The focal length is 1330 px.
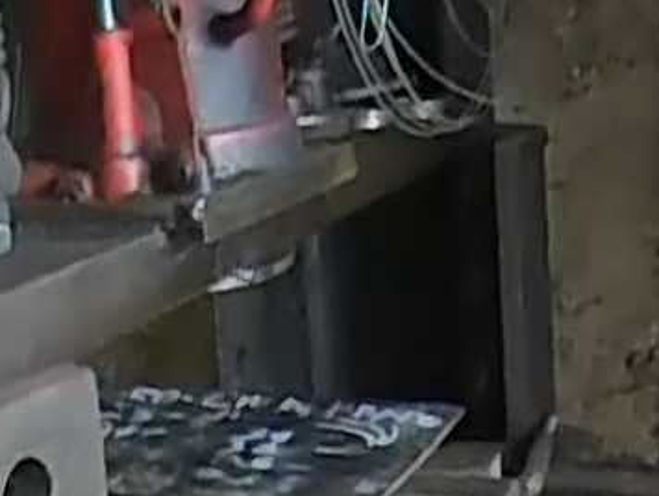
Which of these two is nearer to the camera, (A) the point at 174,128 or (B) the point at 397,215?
(A) the point at 174,128

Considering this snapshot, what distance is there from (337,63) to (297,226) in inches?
11.61

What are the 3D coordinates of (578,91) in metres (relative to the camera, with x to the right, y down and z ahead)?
(0.264, -0.167, 1.438)

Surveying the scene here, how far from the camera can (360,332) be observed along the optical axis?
1.21m

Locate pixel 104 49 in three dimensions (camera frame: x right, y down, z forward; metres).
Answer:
(-0.125, -0.110, 0.730)

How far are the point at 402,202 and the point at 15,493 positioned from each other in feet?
2.22

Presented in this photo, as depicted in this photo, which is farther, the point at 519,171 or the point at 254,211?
the point at 519,171

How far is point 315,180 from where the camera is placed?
85.3 centimetres

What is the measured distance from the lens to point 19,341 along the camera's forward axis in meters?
0.59

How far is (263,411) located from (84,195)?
1.441 ft

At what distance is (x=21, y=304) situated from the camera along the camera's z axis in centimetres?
59.1

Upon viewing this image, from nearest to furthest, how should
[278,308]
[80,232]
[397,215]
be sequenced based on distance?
[80,232] → [397,215] → [278,308]

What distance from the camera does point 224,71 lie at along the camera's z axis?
0.77 meters

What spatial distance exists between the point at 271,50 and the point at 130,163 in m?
0.13

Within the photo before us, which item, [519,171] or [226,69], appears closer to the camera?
[226,69]

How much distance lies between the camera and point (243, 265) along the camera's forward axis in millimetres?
793

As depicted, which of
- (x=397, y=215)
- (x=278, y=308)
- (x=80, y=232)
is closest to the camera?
(x=80, y=232)

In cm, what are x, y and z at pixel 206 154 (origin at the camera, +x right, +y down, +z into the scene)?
(-6.9, -5.2, 73.8)

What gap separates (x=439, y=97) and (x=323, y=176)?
24.2 cm

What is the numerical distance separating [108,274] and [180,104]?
10.4 centimetres

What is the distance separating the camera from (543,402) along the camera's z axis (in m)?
1.25

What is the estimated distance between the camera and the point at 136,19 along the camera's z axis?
712 millimetres

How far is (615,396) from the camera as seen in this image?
1.54 metres
